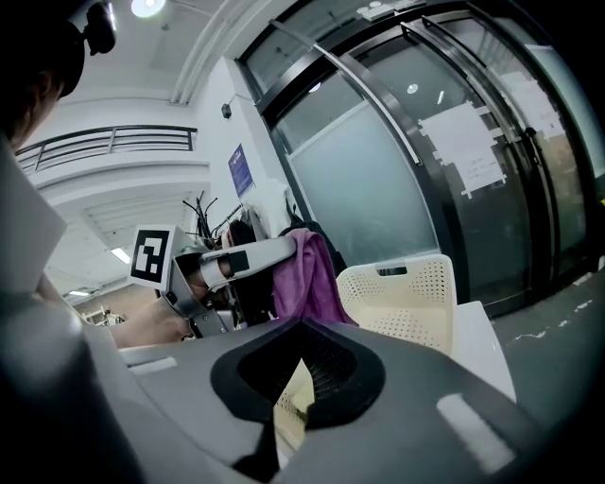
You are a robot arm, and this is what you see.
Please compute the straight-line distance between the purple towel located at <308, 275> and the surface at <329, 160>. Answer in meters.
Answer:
about 1.220 m
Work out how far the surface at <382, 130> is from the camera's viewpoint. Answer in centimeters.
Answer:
about 79.9 cm
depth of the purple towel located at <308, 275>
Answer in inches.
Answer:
about 6.4 in
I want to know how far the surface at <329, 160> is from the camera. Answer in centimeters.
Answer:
about 109.7 cm
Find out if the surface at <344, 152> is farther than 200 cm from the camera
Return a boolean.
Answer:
false
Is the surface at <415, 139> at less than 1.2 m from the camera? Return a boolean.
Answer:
true
